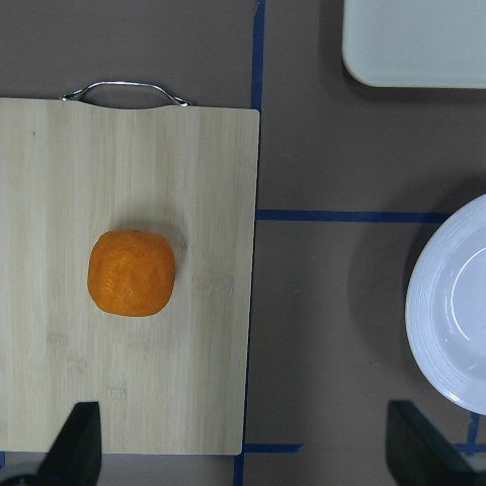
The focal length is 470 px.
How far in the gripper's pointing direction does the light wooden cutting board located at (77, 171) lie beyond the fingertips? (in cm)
roughly 27.6 cm
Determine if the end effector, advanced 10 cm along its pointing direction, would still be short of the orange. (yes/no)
yes
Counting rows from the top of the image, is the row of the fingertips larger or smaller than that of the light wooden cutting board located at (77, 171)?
larger
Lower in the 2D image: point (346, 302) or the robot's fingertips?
the robot's fingertips
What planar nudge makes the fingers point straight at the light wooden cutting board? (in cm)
12.8 cm to the left, then 9.3 cm up
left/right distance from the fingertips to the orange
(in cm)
7.0 cm to the left
